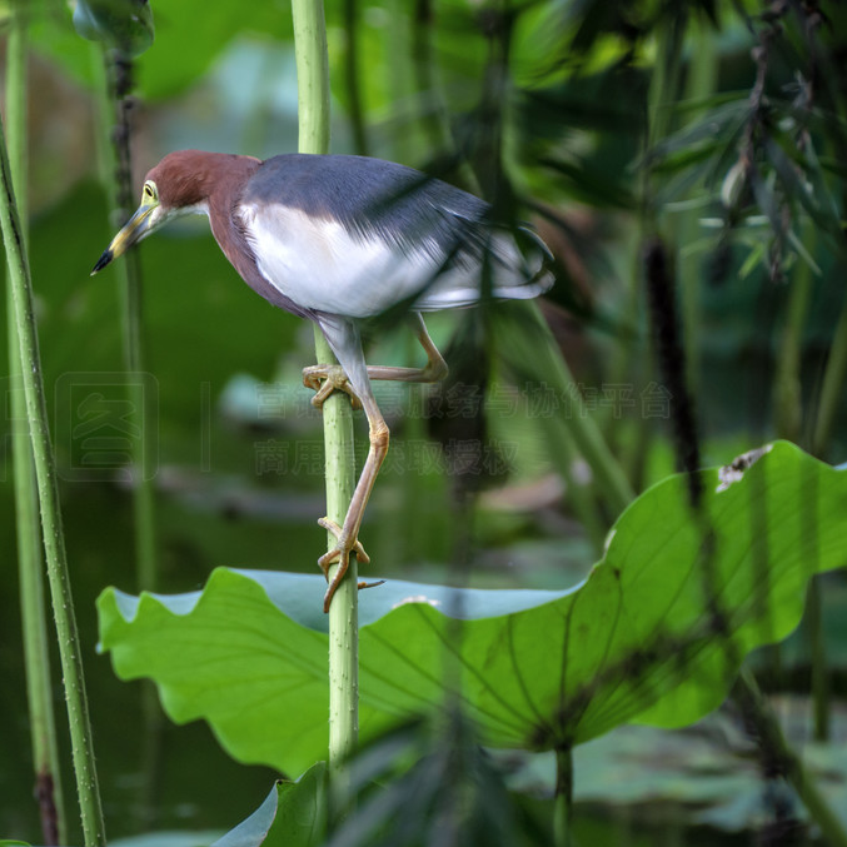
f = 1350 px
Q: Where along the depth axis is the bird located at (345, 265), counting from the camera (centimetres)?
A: 75.0 cm.
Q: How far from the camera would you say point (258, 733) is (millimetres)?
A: 1337 mm.
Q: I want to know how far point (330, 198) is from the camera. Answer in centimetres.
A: 76.3 cm.
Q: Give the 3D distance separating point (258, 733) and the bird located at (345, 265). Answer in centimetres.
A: 70.7 cm.
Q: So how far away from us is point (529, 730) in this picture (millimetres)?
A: 1116 mm.
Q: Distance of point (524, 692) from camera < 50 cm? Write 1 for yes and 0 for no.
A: 0
